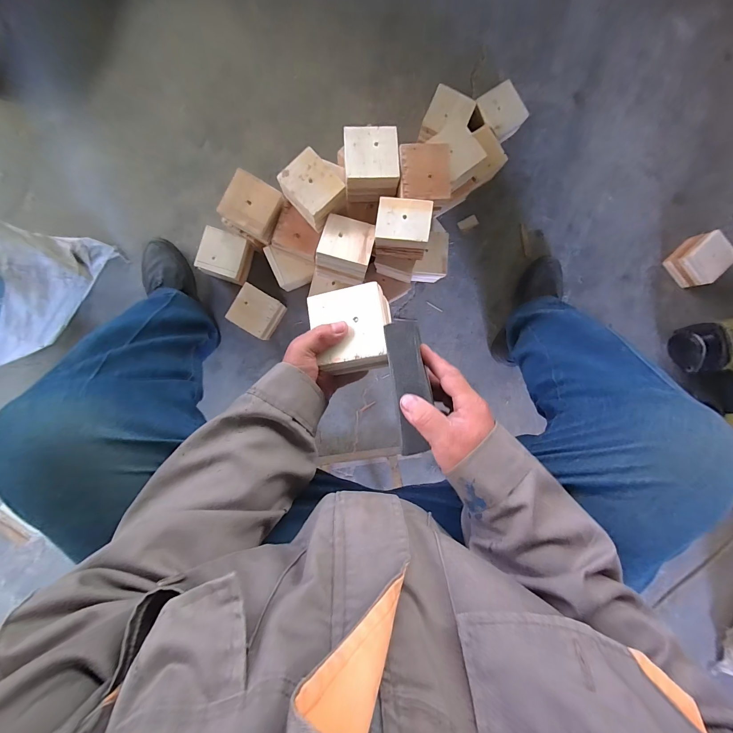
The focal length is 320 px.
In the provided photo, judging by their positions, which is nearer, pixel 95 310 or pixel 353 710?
pixel 353 710

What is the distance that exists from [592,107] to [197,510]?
3.808 ft

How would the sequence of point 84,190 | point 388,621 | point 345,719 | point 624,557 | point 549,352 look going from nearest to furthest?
point 345,719
point 388,621
point 624,557
point 549,352
point 84,190

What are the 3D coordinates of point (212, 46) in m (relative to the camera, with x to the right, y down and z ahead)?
(-0.382, -0.792, 0.795)

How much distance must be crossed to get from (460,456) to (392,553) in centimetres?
11.0

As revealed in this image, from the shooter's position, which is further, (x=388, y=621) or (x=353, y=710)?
(x=388, y=621)

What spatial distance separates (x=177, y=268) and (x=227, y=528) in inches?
25.74

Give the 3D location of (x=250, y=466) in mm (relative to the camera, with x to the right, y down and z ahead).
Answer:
(-122, 105, 336)

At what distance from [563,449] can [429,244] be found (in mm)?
513

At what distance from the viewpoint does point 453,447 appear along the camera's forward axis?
308 mm

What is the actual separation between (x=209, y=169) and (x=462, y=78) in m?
0.656

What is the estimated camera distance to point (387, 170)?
1.823ft

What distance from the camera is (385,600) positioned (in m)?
0.188

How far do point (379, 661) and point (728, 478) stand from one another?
1.339ft

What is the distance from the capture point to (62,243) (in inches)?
29.95

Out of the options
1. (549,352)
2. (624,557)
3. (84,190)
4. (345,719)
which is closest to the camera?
(345,719)

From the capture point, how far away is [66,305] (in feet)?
2.426

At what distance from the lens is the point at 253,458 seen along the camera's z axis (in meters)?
0.340

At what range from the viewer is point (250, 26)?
0.775 meters

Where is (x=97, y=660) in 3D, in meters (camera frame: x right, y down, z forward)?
(-0.161, 0.175, 0.191)

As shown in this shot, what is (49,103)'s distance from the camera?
0.804 meters

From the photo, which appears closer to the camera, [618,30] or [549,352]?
[549,352]

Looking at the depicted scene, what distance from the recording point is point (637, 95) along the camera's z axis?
0.788 metres
